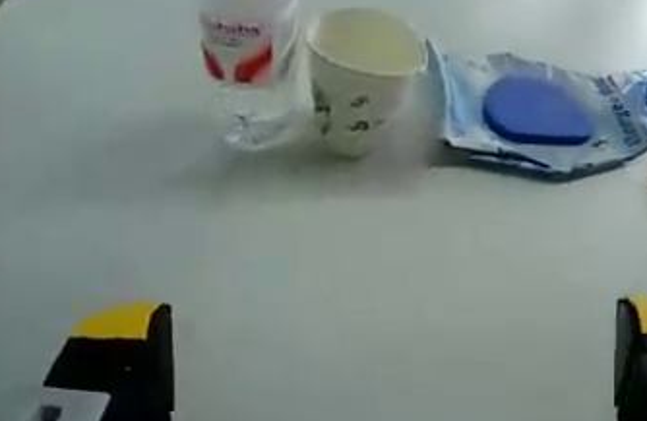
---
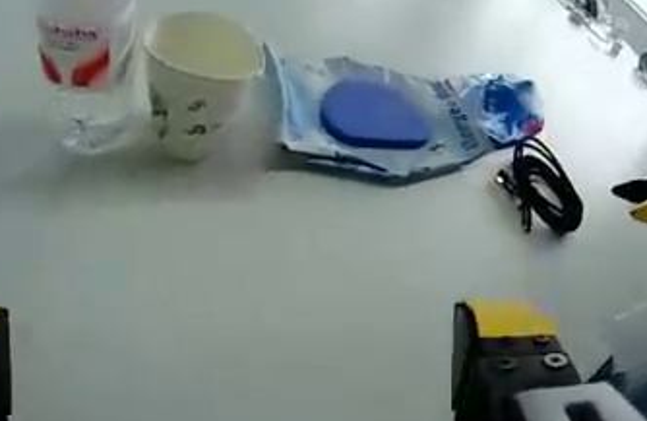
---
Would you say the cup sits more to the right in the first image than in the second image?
Yes.
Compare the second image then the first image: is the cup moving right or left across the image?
Right.
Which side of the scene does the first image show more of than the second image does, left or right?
Left.
